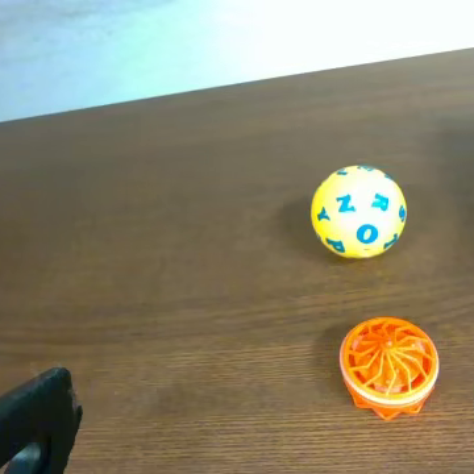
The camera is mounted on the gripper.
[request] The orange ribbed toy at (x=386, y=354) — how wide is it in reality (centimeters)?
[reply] About 5.1 cm.
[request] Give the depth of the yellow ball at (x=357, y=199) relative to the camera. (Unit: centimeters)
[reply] About 27.4 cm.
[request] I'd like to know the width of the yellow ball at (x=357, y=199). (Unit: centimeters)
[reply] About 6.2 cm.
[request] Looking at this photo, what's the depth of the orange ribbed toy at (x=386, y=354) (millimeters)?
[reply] About 225 mm.
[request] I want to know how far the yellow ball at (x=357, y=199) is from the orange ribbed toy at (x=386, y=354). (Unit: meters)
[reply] About 0.099 m.
